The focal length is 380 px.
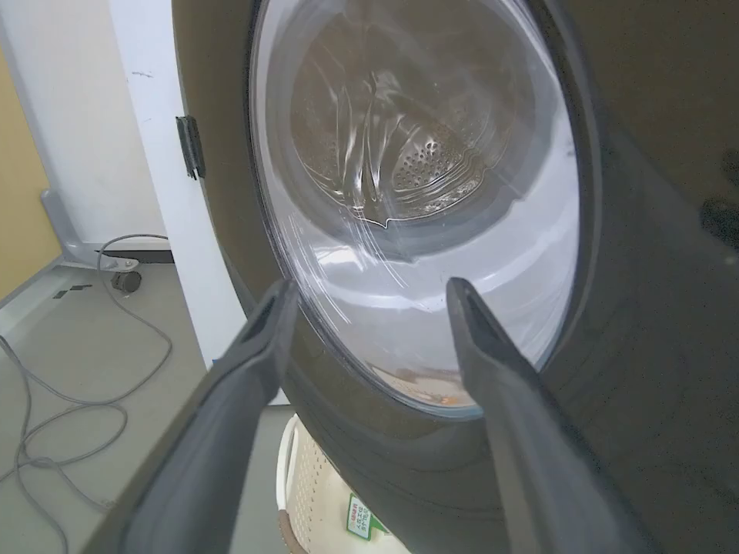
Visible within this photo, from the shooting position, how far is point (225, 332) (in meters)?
0.56

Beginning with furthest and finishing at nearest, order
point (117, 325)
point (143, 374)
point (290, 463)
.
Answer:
point (117, 325), point (143, 374), point (290, 463)

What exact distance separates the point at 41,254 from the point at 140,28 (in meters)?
0.85

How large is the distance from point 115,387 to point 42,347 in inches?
10.08

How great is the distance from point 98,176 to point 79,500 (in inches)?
30.02

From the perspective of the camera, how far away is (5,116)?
79.2cm

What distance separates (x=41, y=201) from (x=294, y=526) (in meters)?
1.00

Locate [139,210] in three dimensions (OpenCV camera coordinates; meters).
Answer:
(-0.620, -0.180, 1.014)

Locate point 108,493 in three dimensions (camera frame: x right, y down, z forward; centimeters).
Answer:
(-39.1, 32.5, 56.2)

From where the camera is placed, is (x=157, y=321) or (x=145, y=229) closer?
(x=157, y=321)

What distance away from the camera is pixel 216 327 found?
1.822 ft

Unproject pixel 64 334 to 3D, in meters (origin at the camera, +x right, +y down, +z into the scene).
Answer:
(-0.700, 0.132, 0.861)

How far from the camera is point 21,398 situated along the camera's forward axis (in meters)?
0.71

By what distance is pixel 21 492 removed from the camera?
22.02 inches

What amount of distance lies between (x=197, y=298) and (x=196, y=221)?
0.403 ft

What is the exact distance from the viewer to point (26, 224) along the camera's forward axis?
87.2 centimetres

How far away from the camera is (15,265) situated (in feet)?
2.81

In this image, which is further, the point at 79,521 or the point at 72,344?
the point at 72,344

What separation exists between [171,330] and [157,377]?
0.461ft

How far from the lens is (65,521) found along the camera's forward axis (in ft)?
1.73

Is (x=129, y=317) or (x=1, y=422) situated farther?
(x=129, y=317)

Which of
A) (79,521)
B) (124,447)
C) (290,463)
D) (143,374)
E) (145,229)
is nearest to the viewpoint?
(290,463)

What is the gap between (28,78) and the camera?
0.81 meters
